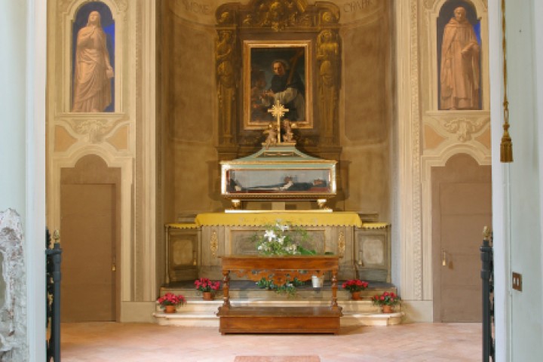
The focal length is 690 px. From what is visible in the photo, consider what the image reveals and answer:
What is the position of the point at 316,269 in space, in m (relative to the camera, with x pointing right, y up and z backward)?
(0.65, -1.28, -9.90)

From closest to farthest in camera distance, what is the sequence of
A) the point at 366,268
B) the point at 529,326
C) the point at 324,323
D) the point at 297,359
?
the point at 529,326 → the point at 297,359 → the point at 324,323 → the point at 366,268

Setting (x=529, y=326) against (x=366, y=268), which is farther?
(x=366, y=268)

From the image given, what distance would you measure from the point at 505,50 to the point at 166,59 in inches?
314

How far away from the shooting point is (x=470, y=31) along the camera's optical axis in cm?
1106

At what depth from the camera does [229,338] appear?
9.50m

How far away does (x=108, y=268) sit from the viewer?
35.5 ft

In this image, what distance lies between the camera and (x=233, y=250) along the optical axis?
38.6 feet

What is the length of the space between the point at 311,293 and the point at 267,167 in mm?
2395

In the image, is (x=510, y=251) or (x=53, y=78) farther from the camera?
(x=53, y=78)

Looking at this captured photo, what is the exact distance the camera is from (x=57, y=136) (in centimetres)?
1082

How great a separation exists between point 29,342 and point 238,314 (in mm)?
5175

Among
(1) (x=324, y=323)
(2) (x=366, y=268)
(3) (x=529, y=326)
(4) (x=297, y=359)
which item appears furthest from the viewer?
(2) (x=366, y=268)

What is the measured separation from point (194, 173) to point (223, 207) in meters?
0.84

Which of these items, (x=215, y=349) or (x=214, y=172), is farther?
(x=214, y=172)

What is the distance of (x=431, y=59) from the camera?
11.1 m

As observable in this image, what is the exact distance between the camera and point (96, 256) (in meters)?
10.8

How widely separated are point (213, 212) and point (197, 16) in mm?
3742

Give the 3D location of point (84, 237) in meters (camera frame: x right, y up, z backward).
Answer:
(-2.94, -0.88, -10.79)

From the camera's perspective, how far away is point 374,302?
34.9 feet

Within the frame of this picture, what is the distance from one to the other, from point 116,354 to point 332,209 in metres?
5.44

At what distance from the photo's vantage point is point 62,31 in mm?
10984

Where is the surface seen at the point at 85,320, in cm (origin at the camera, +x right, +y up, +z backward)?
(-293, -219, -1080)
